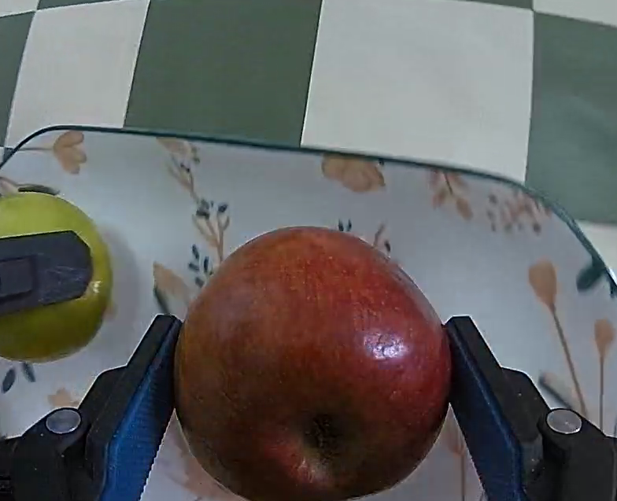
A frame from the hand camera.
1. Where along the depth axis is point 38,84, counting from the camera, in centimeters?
20.4 cm
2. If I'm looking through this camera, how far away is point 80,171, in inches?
7.0 in
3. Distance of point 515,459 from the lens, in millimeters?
72 mm
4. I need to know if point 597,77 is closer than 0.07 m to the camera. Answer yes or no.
no
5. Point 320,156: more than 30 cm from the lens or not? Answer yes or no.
no
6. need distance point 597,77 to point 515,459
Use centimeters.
13.7 cm
